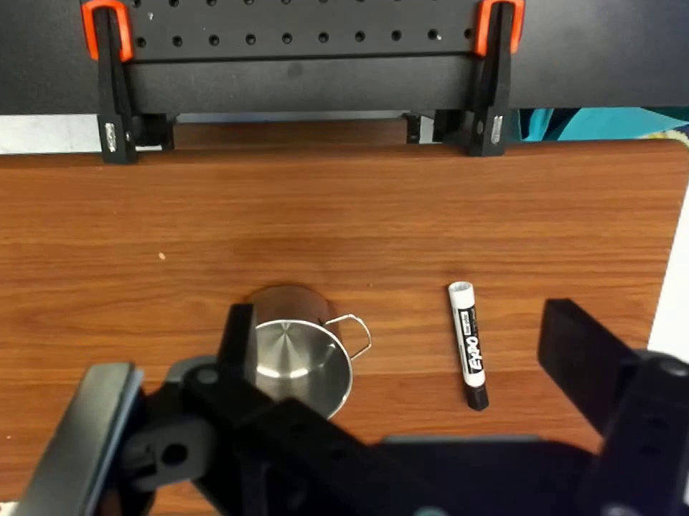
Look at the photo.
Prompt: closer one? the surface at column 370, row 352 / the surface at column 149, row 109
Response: the surface at column 149, row 109

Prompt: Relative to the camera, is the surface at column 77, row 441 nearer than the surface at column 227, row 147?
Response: yes

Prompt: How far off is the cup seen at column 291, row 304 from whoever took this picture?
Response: roughly 39 centimeters

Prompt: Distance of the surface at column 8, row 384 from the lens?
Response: roughly 44 centimeters

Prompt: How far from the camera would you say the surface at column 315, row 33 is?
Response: roughly 37 centimeters

